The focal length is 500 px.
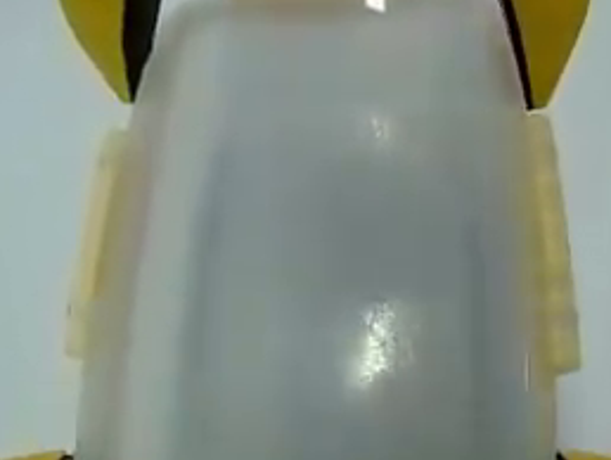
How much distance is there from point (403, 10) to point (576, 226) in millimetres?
105

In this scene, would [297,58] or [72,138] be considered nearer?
[297,58]

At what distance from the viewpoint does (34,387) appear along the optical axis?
18.7cm

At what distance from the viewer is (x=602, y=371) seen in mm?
154

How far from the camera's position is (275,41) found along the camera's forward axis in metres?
0.171

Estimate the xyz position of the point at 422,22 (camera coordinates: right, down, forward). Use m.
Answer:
(0.041, -0.074, 0.166)

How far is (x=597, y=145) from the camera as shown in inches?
7.32

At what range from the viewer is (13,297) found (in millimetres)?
205

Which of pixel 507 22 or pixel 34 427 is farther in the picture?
pixel 34 427

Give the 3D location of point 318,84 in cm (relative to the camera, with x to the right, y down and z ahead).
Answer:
(0.4, -5.0, 16.8)

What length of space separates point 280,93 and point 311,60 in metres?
0.016

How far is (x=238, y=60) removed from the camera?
172 mm

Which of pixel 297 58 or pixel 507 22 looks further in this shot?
pixel 297 58

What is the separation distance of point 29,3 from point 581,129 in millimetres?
349

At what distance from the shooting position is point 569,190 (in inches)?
7.13

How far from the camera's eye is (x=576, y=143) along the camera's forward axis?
0.616ft

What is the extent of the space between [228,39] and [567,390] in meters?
0.176
